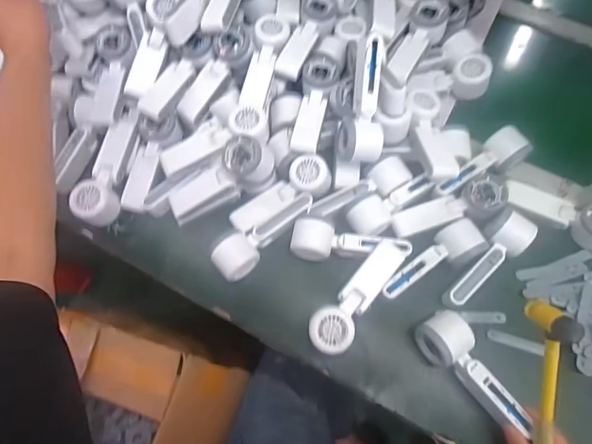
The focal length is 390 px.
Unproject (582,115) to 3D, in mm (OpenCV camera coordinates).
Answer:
(766, -284, 1030)

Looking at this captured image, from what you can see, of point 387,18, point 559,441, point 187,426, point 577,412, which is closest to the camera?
point 559,441

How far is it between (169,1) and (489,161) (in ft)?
1.74

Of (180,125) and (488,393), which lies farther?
(180,125)

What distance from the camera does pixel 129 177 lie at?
59.5 cm

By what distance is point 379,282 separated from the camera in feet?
1.66

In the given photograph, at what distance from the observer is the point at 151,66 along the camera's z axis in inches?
23.43

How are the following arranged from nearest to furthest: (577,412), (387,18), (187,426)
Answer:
(577,412)
(387,18)
(187,426)

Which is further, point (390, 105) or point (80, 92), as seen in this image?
point (80, 92)

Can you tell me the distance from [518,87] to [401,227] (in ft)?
2.90

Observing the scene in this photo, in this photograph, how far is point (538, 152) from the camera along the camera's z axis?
113.2 centimetres

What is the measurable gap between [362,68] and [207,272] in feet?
1.22

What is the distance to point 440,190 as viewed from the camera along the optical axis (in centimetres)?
57.3

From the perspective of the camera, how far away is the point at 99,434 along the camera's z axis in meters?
0.79

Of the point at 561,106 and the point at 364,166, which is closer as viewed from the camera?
the point at 364,166

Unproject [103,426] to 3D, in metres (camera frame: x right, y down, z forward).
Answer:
(-0.394, 0.418, 0.791)

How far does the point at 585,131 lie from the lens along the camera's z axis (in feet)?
3.37

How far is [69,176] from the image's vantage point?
59.5cm

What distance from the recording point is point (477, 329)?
0.53 m

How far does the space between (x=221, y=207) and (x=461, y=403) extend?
17.12 inches

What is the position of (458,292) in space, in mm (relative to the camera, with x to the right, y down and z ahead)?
(219, 94, 517)

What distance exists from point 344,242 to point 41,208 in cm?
36.1

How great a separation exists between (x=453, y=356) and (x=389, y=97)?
13.85 inches
